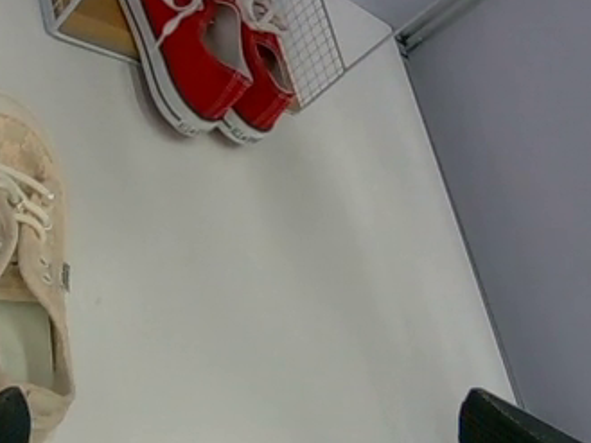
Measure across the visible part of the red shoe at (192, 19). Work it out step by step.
Real span ≈ 9.1 cm
Edges: (133, 34), (236, 9)
Apparent span = √((236 − 133)² + (34 − 9)²) = 106 px
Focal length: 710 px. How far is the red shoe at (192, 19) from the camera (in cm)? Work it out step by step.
Depth = focal length × real span / apparent span = 710 × 9.1 / 106 = 61.0 cm
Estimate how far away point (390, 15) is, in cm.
108.3
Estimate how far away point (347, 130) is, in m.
0.849
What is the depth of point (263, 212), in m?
0.669
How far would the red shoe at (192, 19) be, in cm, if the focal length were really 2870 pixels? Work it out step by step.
Depth = focal length × real span / apparent span = 2870 × 9.1 / 106 = 246.4 cm
